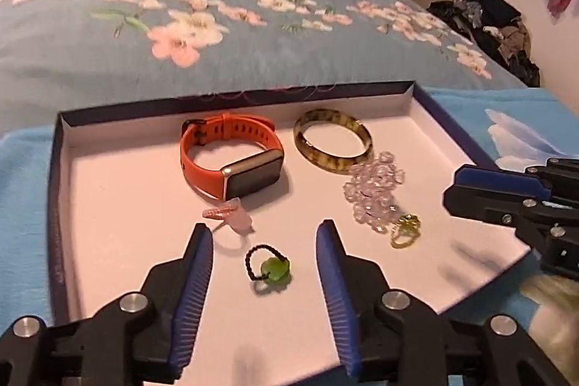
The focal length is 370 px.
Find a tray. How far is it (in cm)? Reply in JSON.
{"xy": [125, 210], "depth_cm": 19.9}
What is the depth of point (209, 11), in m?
0.58
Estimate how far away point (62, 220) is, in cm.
17.5
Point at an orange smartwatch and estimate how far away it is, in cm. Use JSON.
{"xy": [247, 175], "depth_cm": 20.9}
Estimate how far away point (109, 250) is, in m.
0.18
